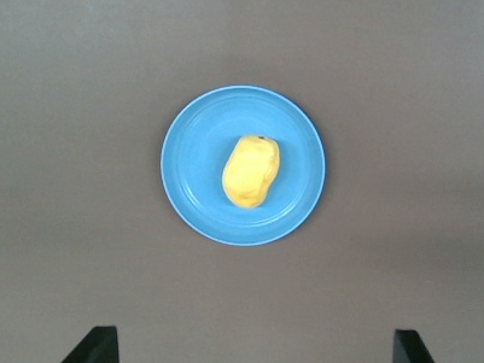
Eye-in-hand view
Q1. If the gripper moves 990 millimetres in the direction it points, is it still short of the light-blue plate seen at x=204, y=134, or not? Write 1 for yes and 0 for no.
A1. 0

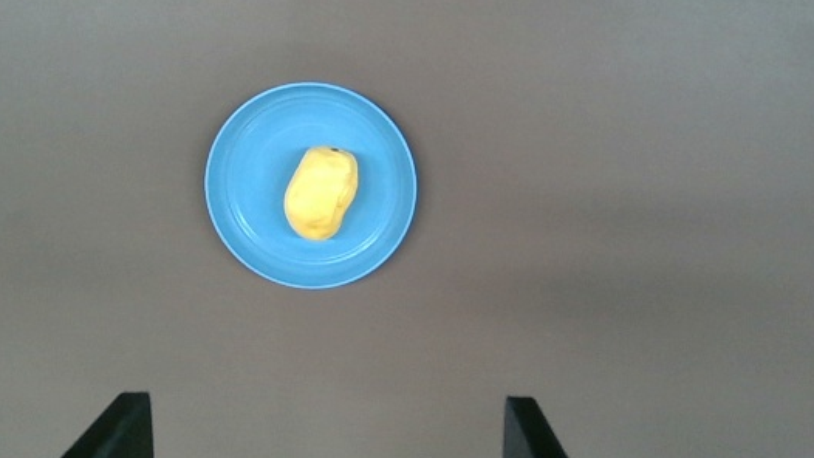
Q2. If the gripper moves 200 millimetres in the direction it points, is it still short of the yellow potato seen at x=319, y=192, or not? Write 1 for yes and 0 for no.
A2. 1

